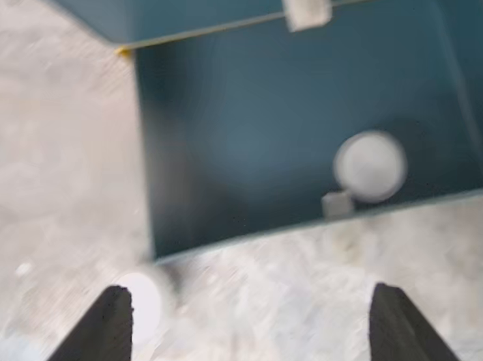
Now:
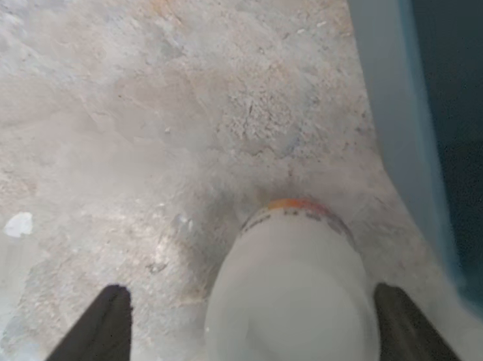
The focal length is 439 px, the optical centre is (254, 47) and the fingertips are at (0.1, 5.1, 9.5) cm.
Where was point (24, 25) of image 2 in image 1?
[39, 171]
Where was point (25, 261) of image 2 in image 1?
[24, 287]
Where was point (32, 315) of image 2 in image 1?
[23, 315]
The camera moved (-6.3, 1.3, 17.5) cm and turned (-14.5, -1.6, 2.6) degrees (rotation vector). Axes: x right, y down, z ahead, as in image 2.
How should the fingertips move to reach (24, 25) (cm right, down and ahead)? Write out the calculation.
Match in image 1: (39, 171)
Lens distortion: small
Corrected for the turn = (39, 171) rotated by (14.5, 1.6, -2.6) degrees = (65, 65)
Disparity in x = 65 - 24 = 41 px
Pixels from centre = 65 - 254 = -189 px
Depth = (focal length * move right - pixels from centre * move ahead) / disparity = (439 * (-6.3) - (-189) * 17.5) / 41 = (-2765.7 - (-3307.5)) / 41 = 541.8 / 41 = 13.2 cm
Right of the camera = (x - centre x) * depth / focal length = (24 - 254) * 13.2 / 439 = -6.9 cm
Down from the camera = (y - centre y) * depth / focal length = (25 - 47) * 13.2 / 439 = -0.7 cm
From the fingertips = (right, down, depth) - fingertips = (-6.9, -0.7, 13.2) - (0.1, 5.1, 9.5) = (-7.0, -5.8, 3.7) cm
Between the fingers? no
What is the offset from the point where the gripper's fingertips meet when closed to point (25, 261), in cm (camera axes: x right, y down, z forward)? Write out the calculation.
Match in image 1: (24, 287)
Lens distortion: small, but non-square pixels can throw off triangulation
Estimated depth ≈ 12.8 cm
Right of the camera ≈ -6.7 cm
Down from the camera ≈ 5.8 cm
From the fingertips = (right, down, depth) - fingertips = (-6.7, 5.8, 12.8) - (0.1, 5.1, 9.5) = (-6.8, 0.7, 3.3) cm
Between the fingers? no
